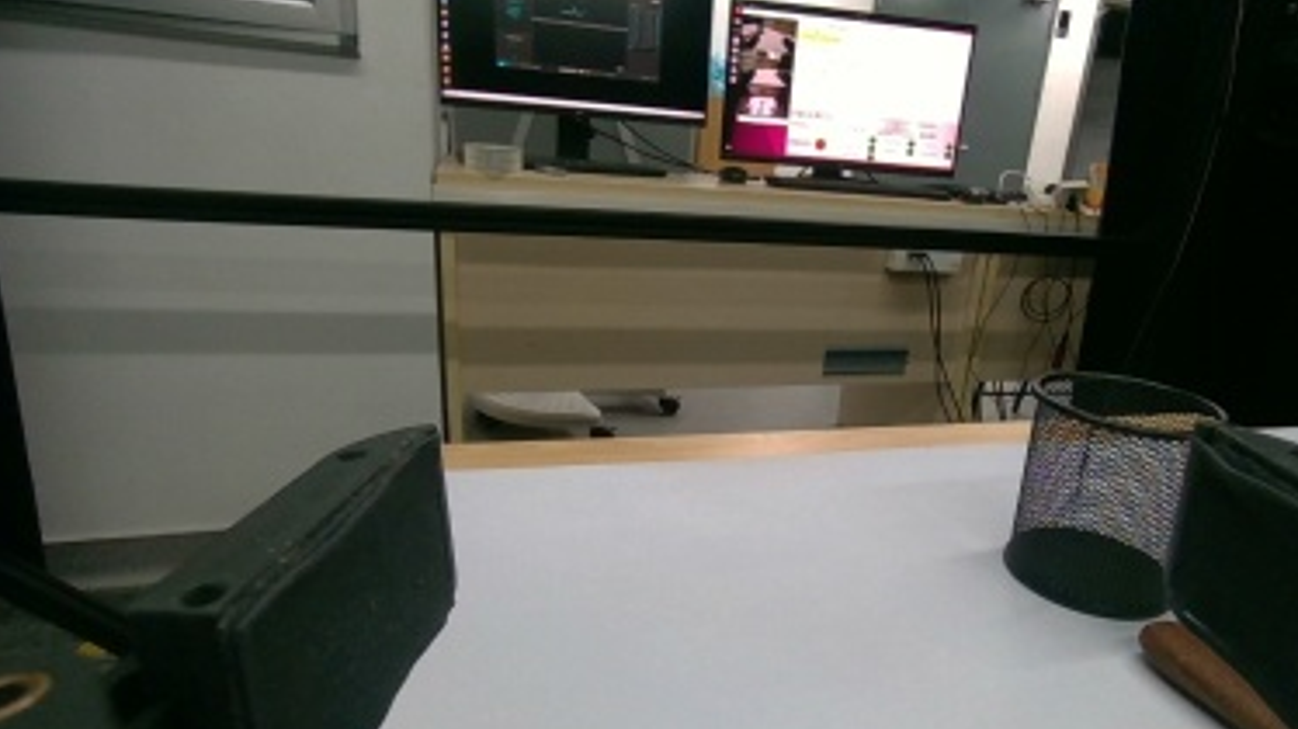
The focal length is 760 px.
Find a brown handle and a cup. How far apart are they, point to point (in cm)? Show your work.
Brown handle: at (1188, 661), depth: about 30.3 cm
Cup: at (1115, 421), depth: about 33.0 cm
Offset in the image plane: about 9.8 cm
Depth offset = 33.0 - 30.3 = 2.7 cm
Total distance = sqrt(offset in the image plane^2 + depth offset^2) = sqrt(9.8^2 + 2.7^2) = 10.2 cm
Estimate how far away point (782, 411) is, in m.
2.452
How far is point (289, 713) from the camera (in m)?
0.059
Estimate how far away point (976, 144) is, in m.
5.011
